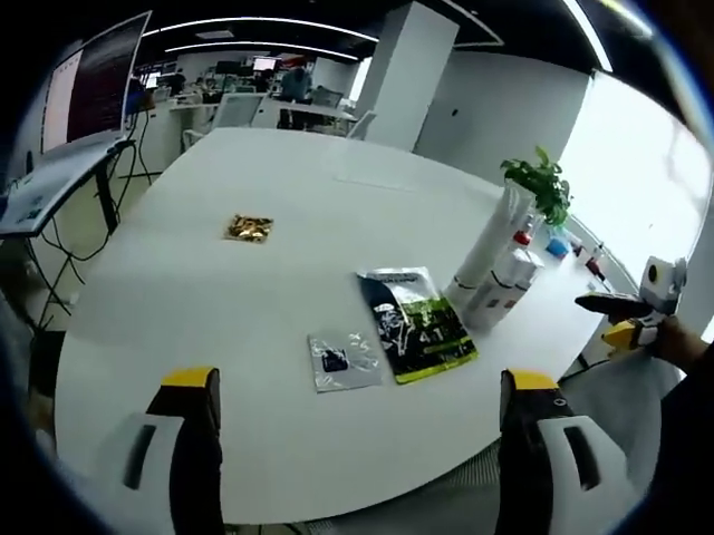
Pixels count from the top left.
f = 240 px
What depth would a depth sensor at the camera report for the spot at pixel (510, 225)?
From where the picture was taken, the spot at pixel (510, 225) is about 23.9 centimetres away.
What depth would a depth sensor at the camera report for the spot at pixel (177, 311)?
From where the picture was taken, the spot at pixel (177, 311) is about 18.8 centimetres away.
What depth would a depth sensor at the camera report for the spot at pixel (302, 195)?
From where the picture was taken, the spot at pixel (302, 195) is about 43.6 centimetres away.
